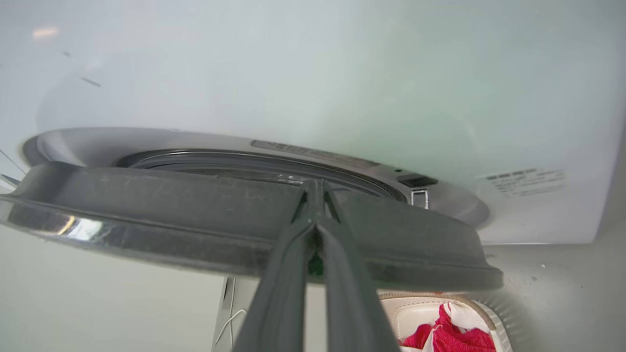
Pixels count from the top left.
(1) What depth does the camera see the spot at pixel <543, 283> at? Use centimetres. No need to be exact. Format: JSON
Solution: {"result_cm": 44}
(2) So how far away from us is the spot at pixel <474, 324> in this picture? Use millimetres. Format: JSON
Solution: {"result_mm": 479}
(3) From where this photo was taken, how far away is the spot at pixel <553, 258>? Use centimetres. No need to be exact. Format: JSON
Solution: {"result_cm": 44}
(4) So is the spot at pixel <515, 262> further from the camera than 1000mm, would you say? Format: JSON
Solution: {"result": false}
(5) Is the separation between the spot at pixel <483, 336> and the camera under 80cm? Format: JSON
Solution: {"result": true}
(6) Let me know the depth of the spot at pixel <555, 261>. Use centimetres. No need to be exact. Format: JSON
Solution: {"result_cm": 44}
